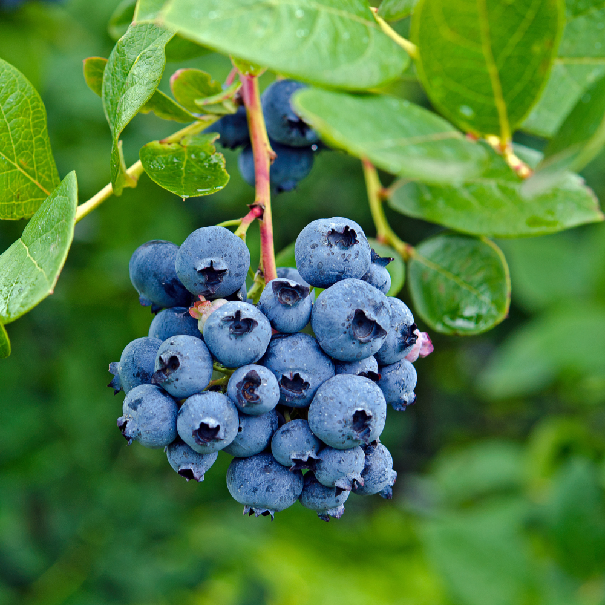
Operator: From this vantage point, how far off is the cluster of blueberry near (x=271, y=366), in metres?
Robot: Maybe 0.158 metres.
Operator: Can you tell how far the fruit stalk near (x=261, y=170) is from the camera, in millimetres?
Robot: Looks like 176 millimetres.
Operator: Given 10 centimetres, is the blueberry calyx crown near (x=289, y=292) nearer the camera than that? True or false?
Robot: false
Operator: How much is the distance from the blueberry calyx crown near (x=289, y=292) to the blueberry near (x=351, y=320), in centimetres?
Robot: The distance is about 1.3 centimetres.
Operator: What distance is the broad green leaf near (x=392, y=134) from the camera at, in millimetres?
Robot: Somewhere near 137 millimetres.
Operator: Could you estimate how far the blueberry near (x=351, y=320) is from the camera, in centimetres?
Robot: The camera is 15.3 centimetres from the blueberry near (x=351, y=320).
